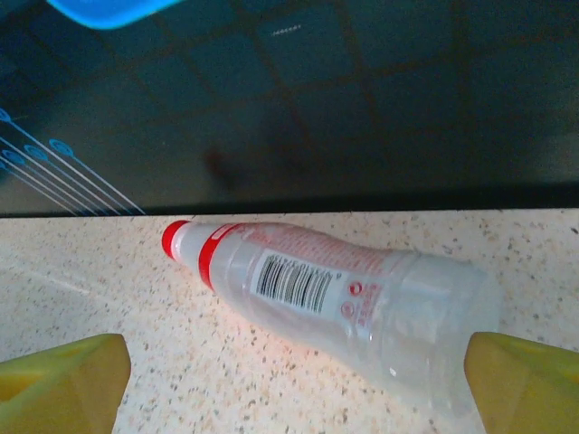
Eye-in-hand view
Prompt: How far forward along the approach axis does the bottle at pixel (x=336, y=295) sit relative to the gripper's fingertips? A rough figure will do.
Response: I'd say 4 cm.

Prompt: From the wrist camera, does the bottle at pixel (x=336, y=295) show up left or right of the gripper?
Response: For the bottle at pixel (x=336, y=295), it's right.

